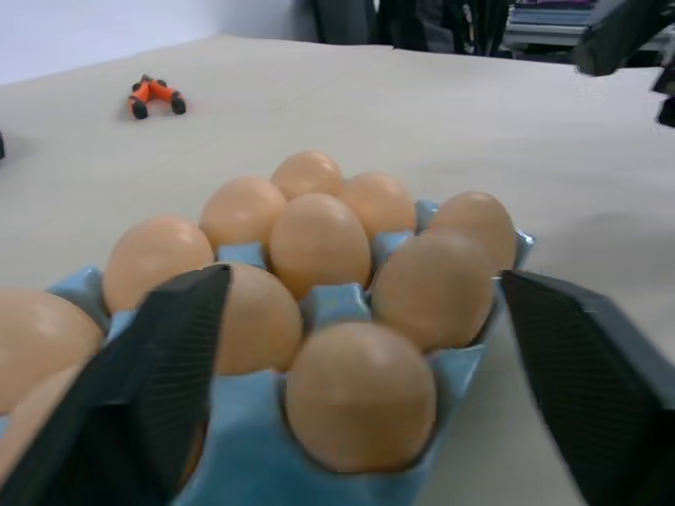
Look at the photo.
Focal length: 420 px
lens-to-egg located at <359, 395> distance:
10 cm.
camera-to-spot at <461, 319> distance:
13 cm.
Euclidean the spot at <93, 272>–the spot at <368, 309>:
10 cm.
